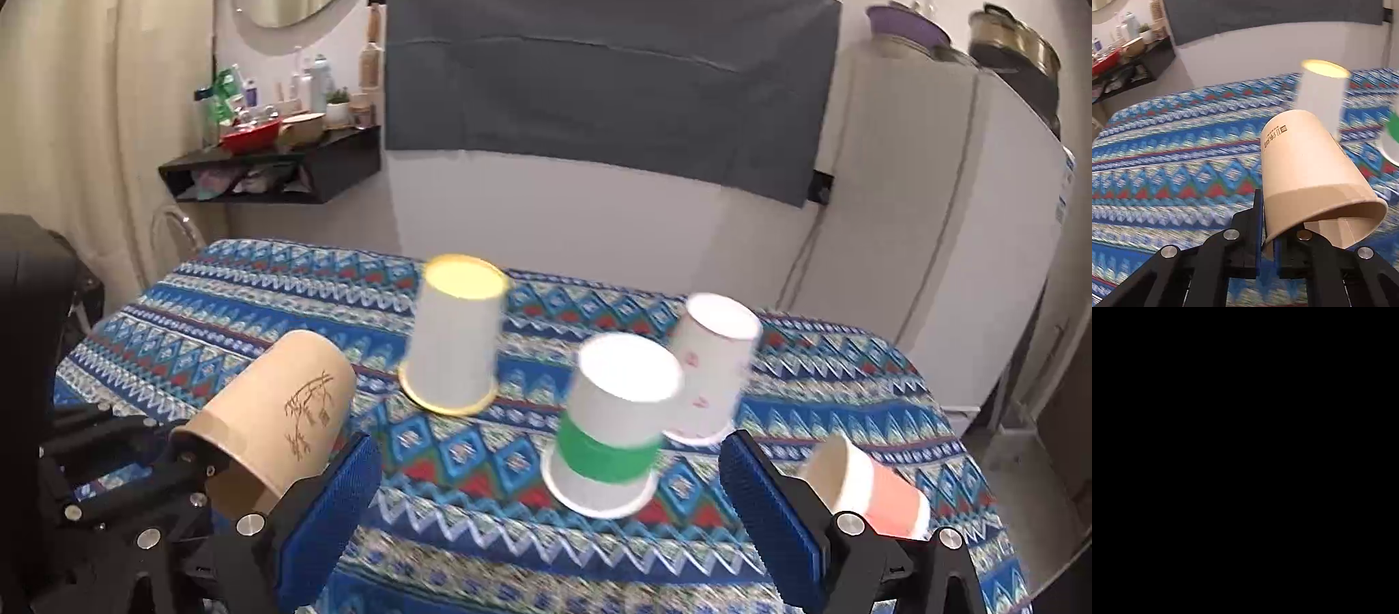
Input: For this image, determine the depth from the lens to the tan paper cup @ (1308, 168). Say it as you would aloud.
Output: Ninety-three millimetres
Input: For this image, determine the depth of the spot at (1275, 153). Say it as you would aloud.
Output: One hundred sixteen millimetres
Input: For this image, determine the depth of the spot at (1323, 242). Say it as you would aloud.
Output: Seventy millimetres
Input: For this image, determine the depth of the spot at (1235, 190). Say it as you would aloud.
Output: Two hundred twenty-four millimetres
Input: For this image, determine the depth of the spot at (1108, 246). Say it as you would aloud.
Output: One hundred ninety-two millimetres
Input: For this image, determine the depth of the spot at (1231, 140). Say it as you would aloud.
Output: Two hundred eighty-four millimetres
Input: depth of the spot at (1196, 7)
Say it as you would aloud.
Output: Seven hundred sixty-four millimetres
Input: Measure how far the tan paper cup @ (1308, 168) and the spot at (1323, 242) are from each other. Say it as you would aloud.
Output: Thirty-seven millimetres
